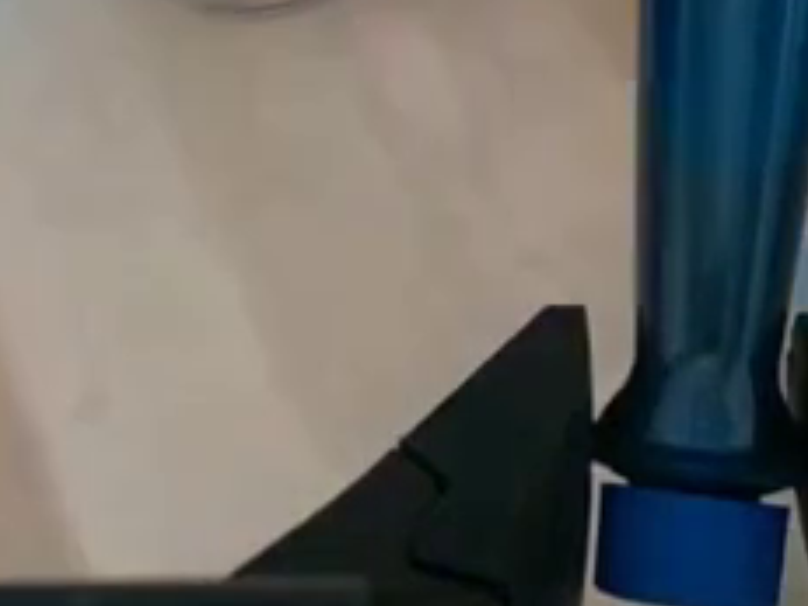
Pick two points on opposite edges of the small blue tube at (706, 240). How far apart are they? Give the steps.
Real span ~ 1.4 cm
Edges: (639, 234), (799, 249)
Span in the image = sqrt((799 - 639)**2 + (249 - 234)**2) = 161 px
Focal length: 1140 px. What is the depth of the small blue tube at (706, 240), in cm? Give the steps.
Distance = focal length * real span / span in the image = 1140 * 1.4 / 161 = 9.9 cm
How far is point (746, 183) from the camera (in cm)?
9.7
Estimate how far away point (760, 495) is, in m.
0.094
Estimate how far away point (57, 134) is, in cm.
25.4
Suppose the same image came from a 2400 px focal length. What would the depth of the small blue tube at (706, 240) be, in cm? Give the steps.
Distance = focal length * real span / span in the image = 2400 * 1.4 / 161 = 20.9 cm
